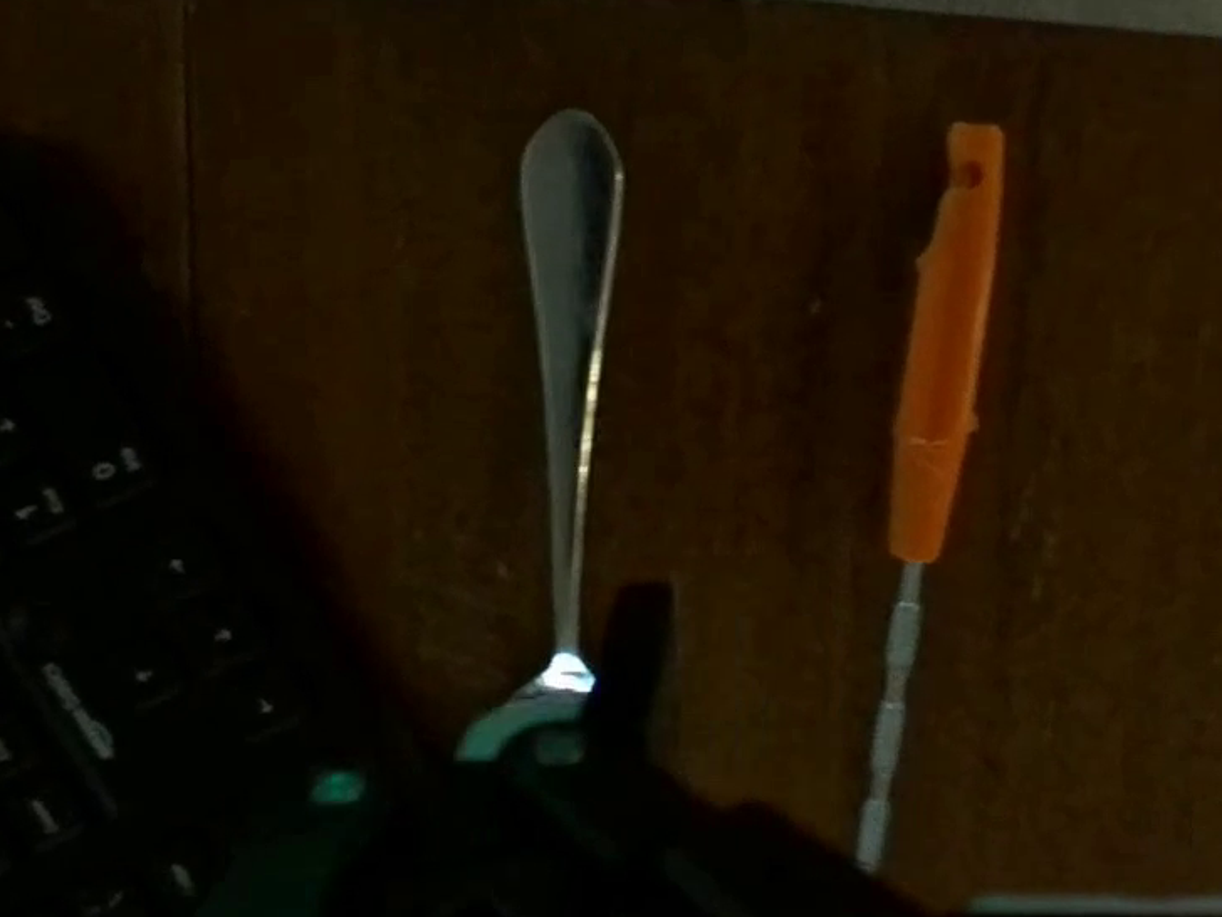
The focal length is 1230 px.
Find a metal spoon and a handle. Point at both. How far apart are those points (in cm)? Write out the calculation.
Metal spoon: pixel (571, 178), depth ≈ 29.1 cm
Handle: pixel (937, 419), depth ≈ 29.1 cm
Difference across the image ≈ 10.3 cm
Depth difference = 29.1 − 29.1 = 0.0 cm
Straight-line distance = √(difference across the image² + depth difference²) = √(10.3² + 0.0²) = 10.3 cm
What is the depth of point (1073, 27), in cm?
28.9
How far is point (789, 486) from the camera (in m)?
0.308
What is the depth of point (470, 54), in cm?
28.5
